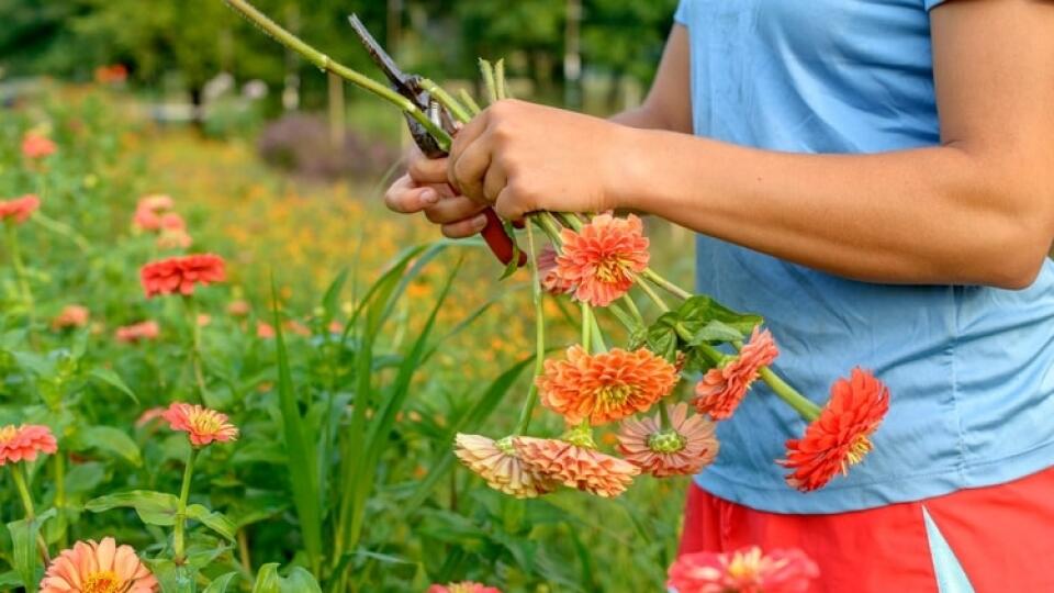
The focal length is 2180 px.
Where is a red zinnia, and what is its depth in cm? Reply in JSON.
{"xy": [838, 432], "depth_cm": 119.7}
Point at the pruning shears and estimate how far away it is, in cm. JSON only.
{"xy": [427, 140], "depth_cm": 143.1}
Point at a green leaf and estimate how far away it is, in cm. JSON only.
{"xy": [298, 447], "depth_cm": 170.5}
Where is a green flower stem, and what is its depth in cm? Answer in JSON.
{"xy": [538, 335], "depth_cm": 124.9}
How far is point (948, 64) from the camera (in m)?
1.26
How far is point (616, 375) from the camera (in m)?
1.20
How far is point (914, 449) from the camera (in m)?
1.35
